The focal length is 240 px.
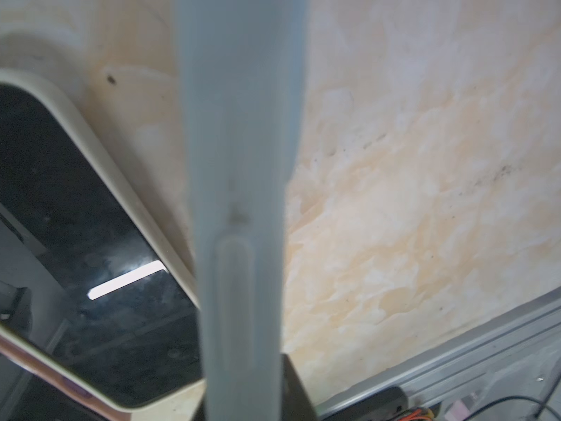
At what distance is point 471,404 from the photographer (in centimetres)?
27.0

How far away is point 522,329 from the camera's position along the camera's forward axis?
24.0 cm

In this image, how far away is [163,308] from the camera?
10.5 centimetres

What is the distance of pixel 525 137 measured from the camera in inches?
5.64

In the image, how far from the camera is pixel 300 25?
8.5cm

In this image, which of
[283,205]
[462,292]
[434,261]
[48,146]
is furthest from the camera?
[462,292]

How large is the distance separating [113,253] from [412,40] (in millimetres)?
142

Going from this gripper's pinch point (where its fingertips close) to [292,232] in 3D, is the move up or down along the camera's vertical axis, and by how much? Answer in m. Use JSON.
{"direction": "up", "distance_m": 0.045}

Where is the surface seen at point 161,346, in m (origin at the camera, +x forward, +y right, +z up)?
(0.113, -0.062, -0.066)

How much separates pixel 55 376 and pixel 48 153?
0.099 metres

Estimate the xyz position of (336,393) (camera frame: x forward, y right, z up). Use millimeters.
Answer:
(200, 46, -145)

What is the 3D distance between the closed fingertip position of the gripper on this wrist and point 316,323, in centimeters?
7.2

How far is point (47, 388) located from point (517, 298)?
332mm

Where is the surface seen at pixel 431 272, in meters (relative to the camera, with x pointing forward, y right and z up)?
(0.169, 0.100, -0.040)

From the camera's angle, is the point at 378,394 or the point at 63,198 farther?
the point at 378,394

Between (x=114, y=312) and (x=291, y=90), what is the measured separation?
115 millimetres

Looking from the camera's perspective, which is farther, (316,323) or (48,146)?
(316,323)

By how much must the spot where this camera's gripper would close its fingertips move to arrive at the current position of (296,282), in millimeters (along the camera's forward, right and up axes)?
(43, 18, 17)

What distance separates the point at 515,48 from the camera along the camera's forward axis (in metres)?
0.118

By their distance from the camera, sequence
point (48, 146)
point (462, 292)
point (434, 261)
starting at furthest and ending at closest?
1. point (462, 292)
2. point (434, 261)
3. point (48, 146)

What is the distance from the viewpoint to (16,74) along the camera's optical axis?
6.1cm

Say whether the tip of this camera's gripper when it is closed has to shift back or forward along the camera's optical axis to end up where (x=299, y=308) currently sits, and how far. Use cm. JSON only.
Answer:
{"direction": "forward", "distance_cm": 5.2}

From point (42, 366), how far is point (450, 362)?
296mm

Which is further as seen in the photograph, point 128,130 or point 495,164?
point 495,164

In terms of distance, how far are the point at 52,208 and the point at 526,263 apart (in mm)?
295

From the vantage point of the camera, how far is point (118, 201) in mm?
79

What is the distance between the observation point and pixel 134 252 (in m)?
0.090
